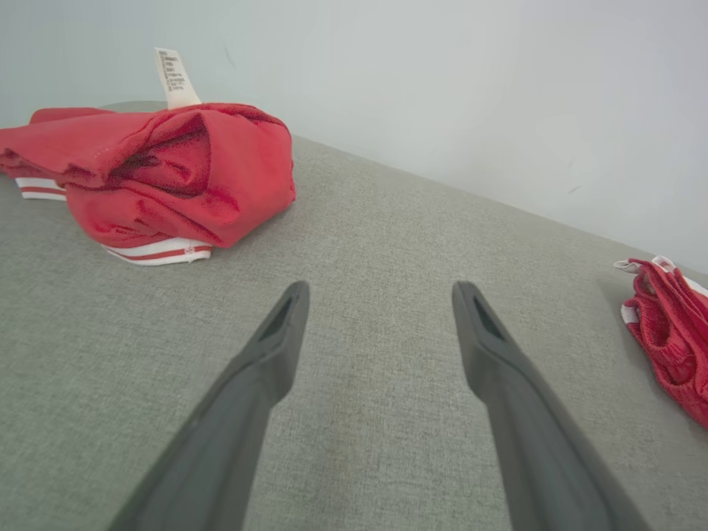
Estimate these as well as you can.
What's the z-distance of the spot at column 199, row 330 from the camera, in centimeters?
19.0 cm
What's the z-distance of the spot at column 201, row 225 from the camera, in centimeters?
20.1 cm
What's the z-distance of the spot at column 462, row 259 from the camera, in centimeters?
28.3 cm
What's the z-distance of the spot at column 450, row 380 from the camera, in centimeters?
20.0 cm
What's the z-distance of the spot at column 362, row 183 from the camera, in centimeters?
34.3 cm
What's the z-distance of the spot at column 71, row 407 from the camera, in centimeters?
15.5 cm
